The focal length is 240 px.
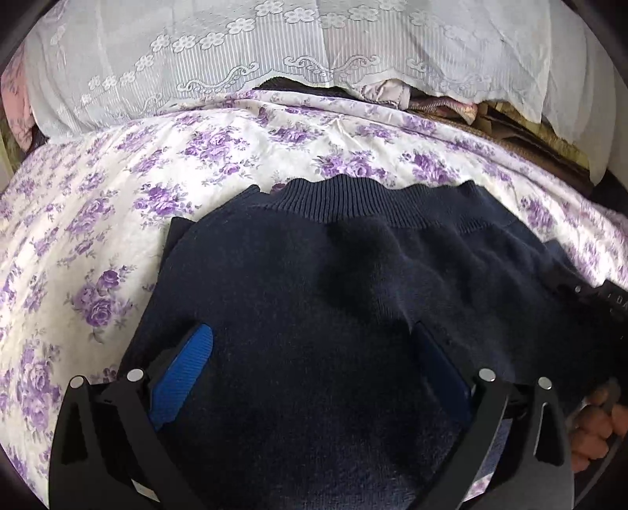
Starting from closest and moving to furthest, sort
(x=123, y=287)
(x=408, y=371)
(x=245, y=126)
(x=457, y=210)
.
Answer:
(x=408, y=371) → (x=123, y=287) → (x=457, y=210) → (x=245, y=126)

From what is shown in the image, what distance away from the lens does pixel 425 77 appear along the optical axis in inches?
11.89

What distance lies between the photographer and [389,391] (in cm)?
9.0

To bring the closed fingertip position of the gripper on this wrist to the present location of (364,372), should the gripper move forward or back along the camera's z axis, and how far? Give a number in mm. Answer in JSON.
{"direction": "back", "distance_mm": 35}

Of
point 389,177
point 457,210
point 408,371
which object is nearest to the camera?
point 408,371

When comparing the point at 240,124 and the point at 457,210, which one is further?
the point at 240,124

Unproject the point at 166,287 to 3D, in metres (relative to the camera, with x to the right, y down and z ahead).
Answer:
(-0.079, 0.016, 0.114)

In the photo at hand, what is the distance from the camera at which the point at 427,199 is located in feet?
0.579

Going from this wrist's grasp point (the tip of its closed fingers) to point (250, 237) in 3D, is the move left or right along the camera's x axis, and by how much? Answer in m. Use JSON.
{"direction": "left", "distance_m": 0.035}

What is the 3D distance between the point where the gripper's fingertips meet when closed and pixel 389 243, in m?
0.063

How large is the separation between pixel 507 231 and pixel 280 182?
20.9cm

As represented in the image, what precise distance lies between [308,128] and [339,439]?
0.923ft

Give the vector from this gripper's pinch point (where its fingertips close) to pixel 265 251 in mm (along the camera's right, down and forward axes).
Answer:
(-25, -38, 3)

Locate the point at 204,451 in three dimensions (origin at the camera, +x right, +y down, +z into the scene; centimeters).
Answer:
(-4.4, 8.1, 6.8)

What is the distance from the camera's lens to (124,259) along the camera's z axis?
5.34 inches

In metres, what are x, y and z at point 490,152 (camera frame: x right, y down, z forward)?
(0.229, -0.135, 0.222)

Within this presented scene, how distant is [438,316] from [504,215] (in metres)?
0.143

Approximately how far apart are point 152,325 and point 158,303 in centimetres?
1.3

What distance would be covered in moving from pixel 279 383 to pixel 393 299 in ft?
0.220

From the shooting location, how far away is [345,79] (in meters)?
0.346

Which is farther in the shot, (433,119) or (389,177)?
(433,119)

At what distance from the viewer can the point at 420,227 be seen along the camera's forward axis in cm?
15.4

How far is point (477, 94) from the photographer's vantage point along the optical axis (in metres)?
0.289

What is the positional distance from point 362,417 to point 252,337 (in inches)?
2.43

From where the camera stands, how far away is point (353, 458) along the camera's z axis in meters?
0.071

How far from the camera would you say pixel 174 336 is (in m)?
0.099

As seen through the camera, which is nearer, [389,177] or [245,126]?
[389,177]
